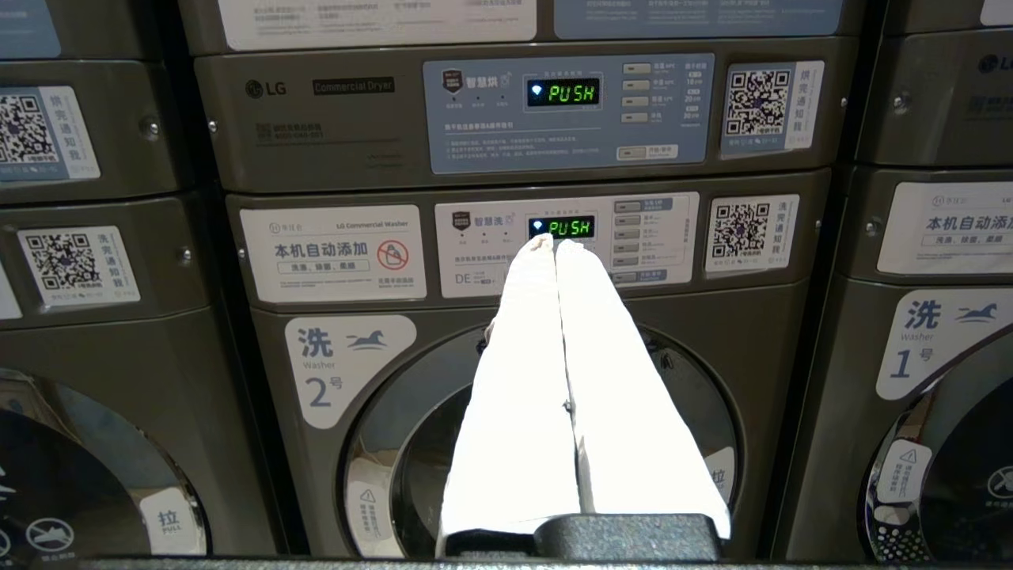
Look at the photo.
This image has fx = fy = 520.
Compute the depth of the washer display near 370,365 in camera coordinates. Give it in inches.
About 23.7in.

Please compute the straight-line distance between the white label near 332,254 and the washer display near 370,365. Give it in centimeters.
About 13.8cm.

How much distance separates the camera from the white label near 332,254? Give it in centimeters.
About 55.0cm.

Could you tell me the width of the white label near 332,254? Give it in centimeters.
About 10.4cm.

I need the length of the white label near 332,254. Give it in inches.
About 7.4in.

